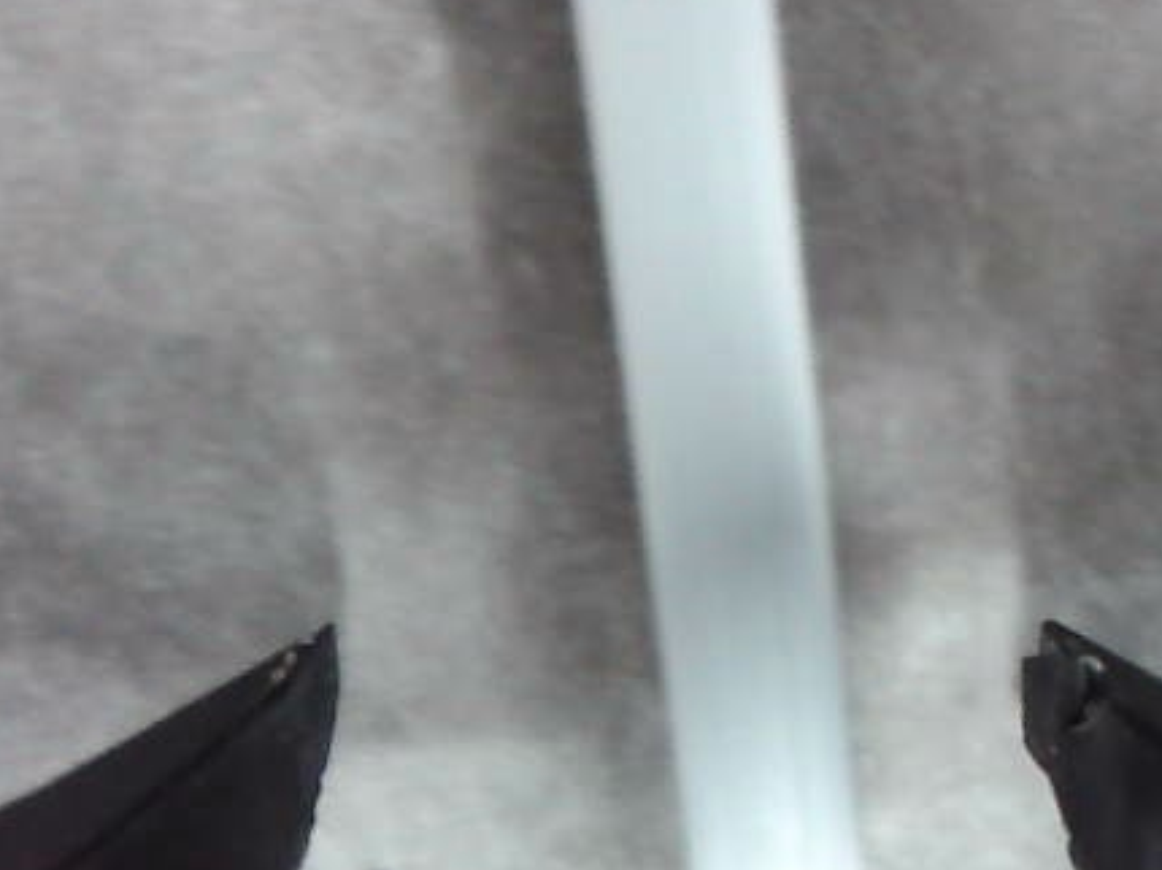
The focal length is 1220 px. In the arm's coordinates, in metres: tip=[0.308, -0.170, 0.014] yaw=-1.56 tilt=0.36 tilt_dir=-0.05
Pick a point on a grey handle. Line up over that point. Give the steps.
Grey handle: at (720, 447)
Going straight down, the gripper lands at: (683, 668)
Gap right in the picture ≈ 0.004 m
Gap up in the picture ≈ 0.024 m
Picture right, in the arm's axes = (cos(yaw), sin(yaw)) = (cos(-1.56), sin(-1.56)) = (0.011, -1.000)
Picture up, in the arm's axes = (-sin(yaw), cos(yaw)) = (1.000, 0.011)
Move = gap right × picture right + gap up × picture up = 0.004 × (0.011, -1.000) + 0.024 × (1.000, 0.011) = (0.024, -0.004) m
New position = tip + move = (0.308, -0.170) + (0.024, -0.004) = (0.332, -0.174) m
Distance to move = √(0.024² + (-0.004)²) = 0.024 m
Lined up before the move (within 0.02 m)? 0.024 ≥ 0.02, so no
